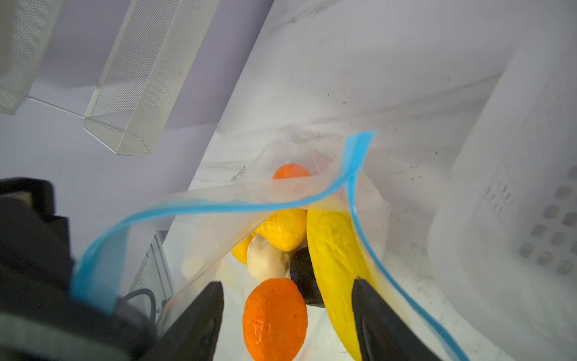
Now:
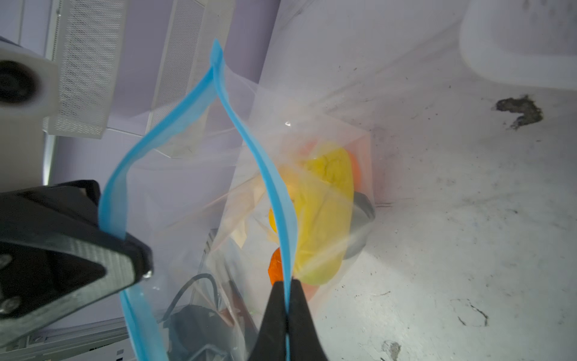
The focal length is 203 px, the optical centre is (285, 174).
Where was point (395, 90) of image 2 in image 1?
[382, 138]
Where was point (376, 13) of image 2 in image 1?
[373, 51]
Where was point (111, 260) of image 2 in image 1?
moved
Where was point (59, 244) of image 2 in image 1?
moved
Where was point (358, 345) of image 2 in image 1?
out of view
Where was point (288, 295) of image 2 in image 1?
on the gripper
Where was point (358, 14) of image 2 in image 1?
[354, 46]
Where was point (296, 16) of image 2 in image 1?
[289, 24]
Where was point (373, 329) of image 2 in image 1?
out of view
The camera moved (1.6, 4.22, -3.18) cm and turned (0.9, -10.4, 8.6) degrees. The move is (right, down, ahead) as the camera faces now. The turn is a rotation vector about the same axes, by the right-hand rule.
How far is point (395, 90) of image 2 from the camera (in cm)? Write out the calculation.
Same point in image 1: (382, 138)
Lens distortion: small
Corrected for the turn = (382, 138) rotated by (-0.9, 10.4, -8.6) degrees = (424, 119)
Parallax in x = 424 - 395 = 29 px
Pixels from centre = 424 - 285 = 139 px
Depth = (focal length * move right - pixels from centre * move ahead) / parallax = (203 * 1.6 - 139 * (-3.18)) / 29 = (324.8 - (-442.02)) / 29 = 766.82 / 29 = 26.4 cm
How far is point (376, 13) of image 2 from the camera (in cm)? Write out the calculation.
Same point in image 1: (373, 51)
Lens distortion: small, but non-square pixels can throw off triangulation
Depth by eye ≈ 30.1 cm
